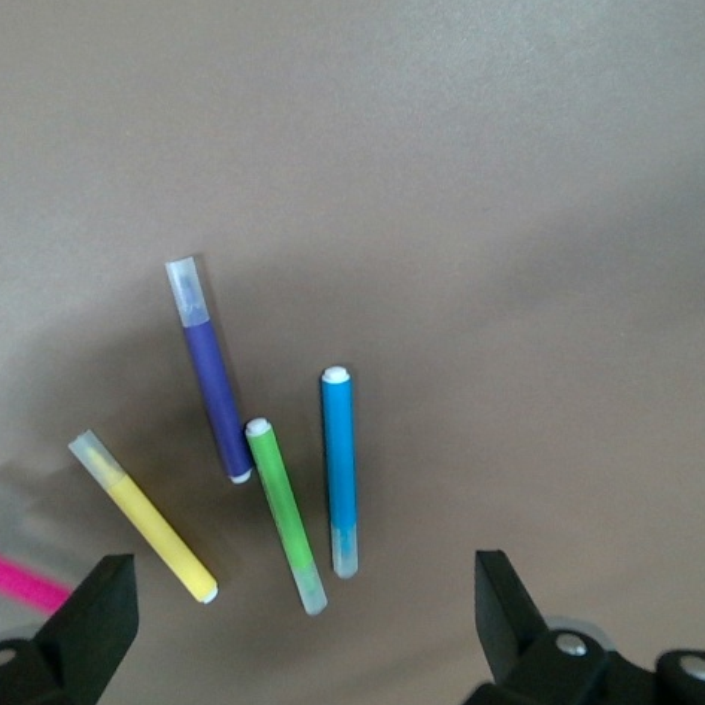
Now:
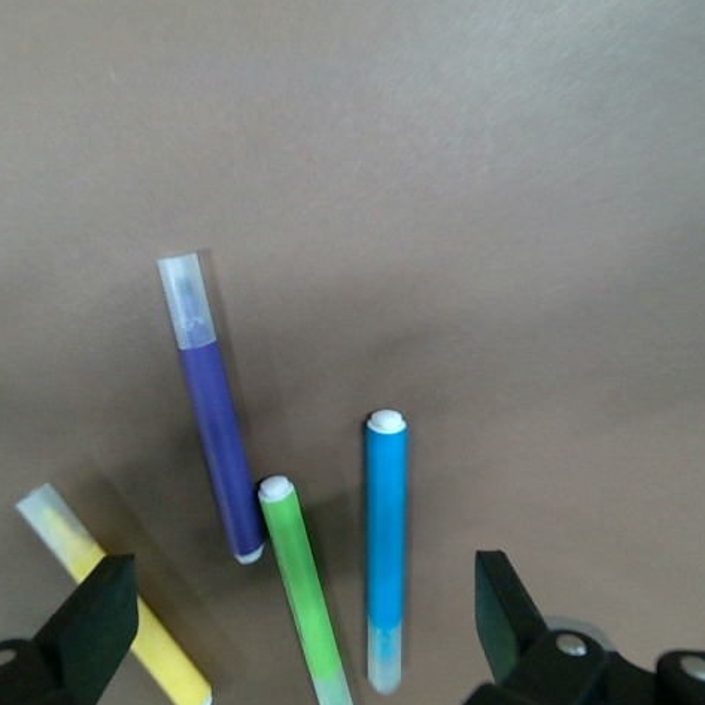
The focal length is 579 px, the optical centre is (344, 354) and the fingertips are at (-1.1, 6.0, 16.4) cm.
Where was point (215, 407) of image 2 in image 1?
[210, 369]
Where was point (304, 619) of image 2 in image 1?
[283, 524]
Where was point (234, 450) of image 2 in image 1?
[226, 400]
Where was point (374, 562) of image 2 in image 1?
[332, 479]
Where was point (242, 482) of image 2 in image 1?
[232, 423]
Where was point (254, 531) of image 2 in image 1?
[243, 458]
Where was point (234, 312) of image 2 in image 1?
[222, 298]
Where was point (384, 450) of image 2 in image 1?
[334, 396]
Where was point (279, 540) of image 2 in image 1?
[261, 465]
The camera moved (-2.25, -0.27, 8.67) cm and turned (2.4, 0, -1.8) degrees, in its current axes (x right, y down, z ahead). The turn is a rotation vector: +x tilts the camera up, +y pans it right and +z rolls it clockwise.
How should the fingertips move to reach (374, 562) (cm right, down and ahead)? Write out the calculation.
Match in image 1: (332, 479)
Lens distortion: small
Corrected for the turn = (332, 479) rotated by (-2.4, 0, 1.8) degrees = (328, 504)
Parallax in y = 504 - 562 = -58 px
Pixels from centre = 504 - 354 = 150 px
Depth = (focal length · move down - pixels from centre · move ahead) / parallax = (579 · (-0.27) - 150 · 8.67) / (-58) = (-156.33 - 1300.5) / (-58) = -1456.83 / (-58) = 25.1 cm
Right of the camera = (x - centre x) · depth / focal length = (374 - 344) · 25.1 / 579 = 1.3 cm
Down from the camera = (y - centre y) · depth / focal length = (562 - 354) · 25.1 / 579 = 9.0 cm
From the fingertips = (right, down, depth) - fingertips = (1.3, 9.0, 25.1) - (-1.1, 6.0, 16.4) = (2.4, 3.0, 8.7) cm
Between the fingers? no
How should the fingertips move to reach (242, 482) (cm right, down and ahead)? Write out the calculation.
Match in image 1: (232, 423)
Lens distortion: small
Corrected for the turn = (232, 423) rotated by (-2.4, 0, 1.8) degrees = (229, 444)
Parallax in y = 444 - 482 = -38 px
Pixels from centre = 444 - 354 = 90 px
Depth = (focal length · move down - pixels from centre · move ahead) / parallax = (579 · (-0.27) - 90 · 8.67) / (-38) = (-156.33 - 780.3) / (-38) = -936.63 / (-38) = 24.6 cm
Right of the camera = (x - centre x) · depth / focal length = (242 - 344) · 24.6 / 579 = -4.3 cm
Down from the camera = (y - centre y) · depth / focal length = (482 - 354) · 24.6 / 579 = 5.4 cm
From the fingertips = (right, down, depth) - fingertips = (-4.3, 5.4, 24.6) - (-1.1, 6.0, 16.4) = (-3.2, -0.6, 8.2) cm
Between the fingers? no
